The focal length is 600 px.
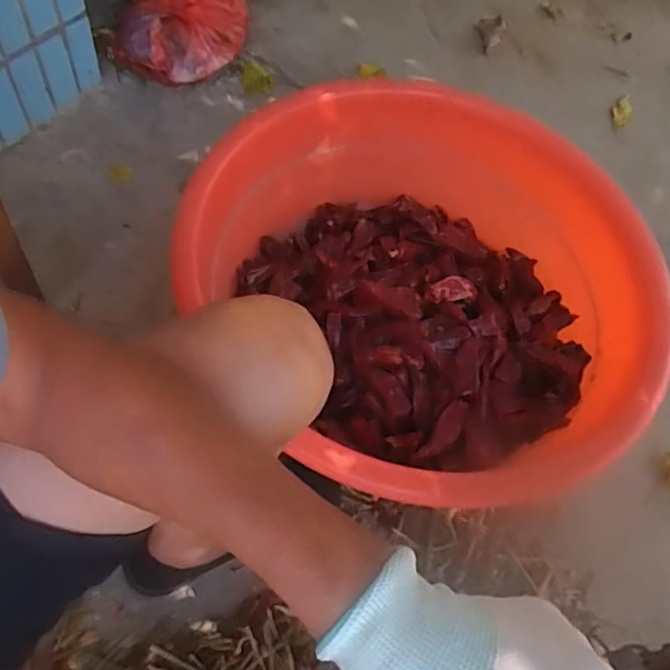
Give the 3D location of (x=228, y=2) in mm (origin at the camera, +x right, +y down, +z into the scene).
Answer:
(-195, -610, 1048)

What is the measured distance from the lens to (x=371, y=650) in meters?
0.240

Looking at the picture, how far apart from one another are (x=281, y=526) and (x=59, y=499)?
0.187m

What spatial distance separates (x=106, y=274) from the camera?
898mm

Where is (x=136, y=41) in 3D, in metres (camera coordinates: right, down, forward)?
(-0.348, -0.515, 0.996)

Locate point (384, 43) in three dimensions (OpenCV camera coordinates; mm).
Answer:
(97, -589, 1191)

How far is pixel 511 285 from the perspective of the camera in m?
0.870

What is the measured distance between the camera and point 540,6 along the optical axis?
1.247 m

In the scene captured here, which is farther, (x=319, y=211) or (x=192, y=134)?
(x=192, y=134)

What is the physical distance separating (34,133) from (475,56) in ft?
2.718

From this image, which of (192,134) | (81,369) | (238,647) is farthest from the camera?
(192,134)

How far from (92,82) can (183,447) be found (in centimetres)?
96.9

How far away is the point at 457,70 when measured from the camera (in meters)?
1.150

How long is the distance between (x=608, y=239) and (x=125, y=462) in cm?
66.7

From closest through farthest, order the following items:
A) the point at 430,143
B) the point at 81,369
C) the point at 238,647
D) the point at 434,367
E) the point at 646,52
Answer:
the point at 81,369
the point at 238,647
the point at 434,367
the point at 430,143
the point at 646,52

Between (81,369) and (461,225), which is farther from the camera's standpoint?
(461,225)

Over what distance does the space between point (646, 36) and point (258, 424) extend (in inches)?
50.93

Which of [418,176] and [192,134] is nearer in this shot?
[418,176]

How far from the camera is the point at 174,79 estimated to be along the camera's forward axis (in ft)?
3.367

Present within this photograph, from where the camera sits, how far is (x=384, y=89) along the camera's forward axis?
32.66 inches

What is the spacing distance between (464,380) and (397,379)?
0.077 metres

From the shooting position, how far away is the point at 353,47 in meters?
1.157

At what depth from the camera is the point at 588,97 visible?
1.108 meters
